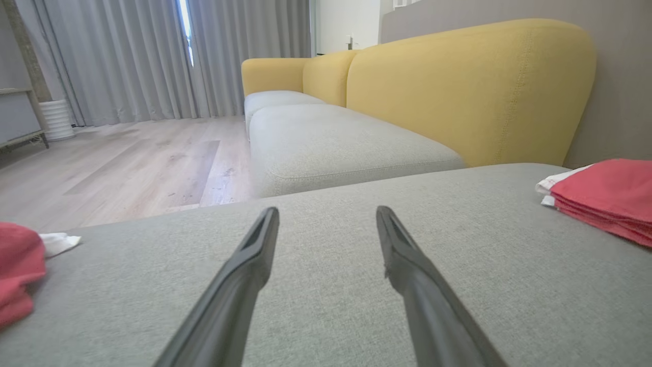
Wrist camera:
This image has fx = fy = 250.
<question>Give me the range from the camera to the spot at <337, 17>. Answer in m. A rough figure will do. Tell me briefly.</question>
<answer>Around 2.28m.</answer>
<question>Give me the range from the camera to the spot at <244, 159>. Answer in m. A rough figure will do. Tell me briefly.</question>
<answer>Around 1.70m.</answer>
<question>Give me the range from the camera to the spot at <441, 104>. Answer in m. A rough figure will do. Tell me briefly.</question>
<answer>Around 0.80m.</answer>
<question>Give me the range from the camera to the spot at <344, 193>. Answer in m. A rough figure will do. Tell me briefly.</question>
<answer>Around 0.37m.</answer>
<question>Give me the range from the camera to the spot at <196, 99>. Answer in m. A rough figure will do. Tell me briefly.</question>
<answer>Around 3.14m.</answer>
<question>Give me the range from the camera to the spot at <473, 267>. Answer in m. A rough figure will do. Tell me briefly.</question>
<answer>Around 0.22m.</answer>
